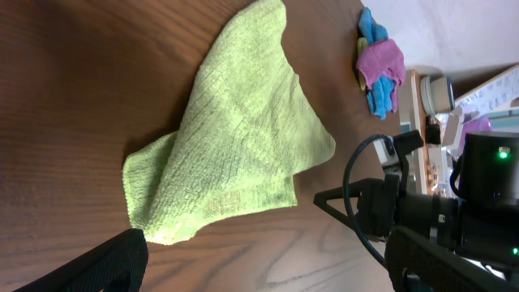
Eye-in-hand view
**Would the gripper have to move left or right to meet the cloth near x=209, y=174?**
left

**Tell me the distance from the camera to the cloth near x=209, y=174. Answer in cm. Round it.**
22 centimetres

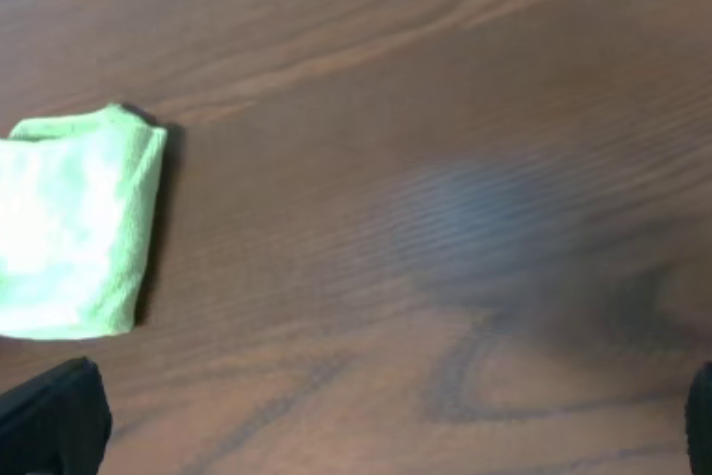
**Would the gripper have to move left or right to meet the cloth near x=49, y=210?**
left

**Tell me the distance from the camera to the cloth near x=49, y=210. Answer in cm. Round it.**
36 centimetres

